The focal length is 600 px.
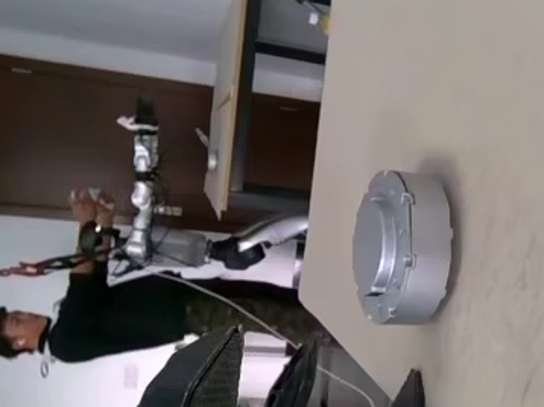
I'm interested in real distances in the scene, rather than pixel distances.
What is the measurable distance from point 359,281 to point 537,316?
0.451ft

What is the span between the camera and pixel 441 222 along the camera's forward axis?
32.3cm

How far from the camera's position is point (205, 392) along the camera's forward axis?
82mm

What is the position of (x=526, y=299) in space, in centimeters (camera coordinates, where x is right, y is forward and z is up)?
(11.3, 24.9, -4.2)

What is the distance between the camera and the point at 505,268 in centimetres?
26.9

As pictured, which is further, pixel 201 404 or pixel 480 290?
pixel 480 290

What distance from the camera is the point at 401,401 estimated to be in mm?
344

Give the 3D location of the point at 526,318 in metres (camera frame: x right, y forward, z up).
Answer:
(0.113, 0.248, -0.050)

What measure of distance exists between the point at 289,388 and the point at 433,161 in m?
0.159

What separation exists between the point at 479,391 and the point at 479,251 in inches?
2.79

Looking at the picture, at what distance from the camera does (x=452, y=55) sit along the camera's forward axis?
34.5 centimetres

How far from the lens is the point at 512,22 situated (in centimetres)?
28.2

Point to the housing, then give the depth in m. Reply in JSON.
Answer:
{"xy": [401, 246], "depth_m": 0.325}

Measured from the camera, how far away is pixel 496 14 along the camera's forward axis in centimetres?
29.8

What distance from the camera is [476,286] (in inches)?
11.52

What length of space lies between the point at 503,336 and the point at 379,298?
9.3 centimetres

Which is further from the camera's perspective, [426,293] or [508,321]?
[426,293]

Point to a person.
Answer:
[94,318]
